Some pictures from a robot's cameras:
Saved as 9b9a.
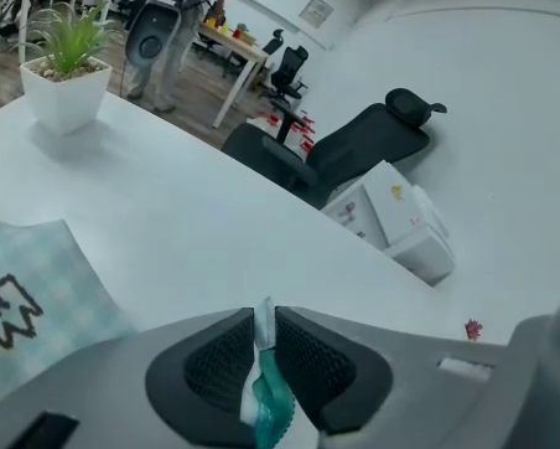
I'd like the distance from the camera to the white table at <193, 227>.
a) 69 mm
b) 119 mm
b
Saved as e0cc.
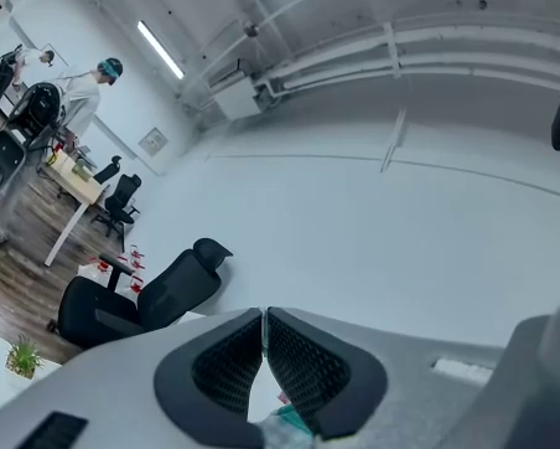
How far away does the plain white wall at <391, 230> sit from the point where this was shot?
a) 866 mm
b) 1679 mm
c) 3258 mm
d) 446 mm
a
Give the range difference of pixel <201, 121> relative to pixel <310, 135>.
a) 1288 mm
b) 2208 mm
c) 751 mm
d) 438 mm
b
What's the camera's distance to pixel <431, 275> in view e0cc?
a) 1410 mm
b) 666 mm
b
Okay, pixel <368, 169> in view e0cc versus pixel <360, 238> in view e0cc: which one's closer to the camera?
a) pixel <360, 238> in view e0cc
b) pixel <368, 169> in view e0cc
a
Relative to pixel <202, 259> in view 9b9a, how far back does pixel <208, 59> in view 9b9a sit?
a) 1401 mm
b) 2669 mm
b
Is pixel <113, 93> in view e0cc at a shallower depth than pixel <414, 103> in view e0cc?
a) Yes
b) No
b
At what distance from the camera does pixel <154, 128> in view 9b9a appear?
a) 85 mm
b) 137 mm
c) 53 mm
b
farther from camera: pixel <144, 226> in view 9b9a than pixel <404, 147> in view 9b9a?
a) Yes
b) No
b
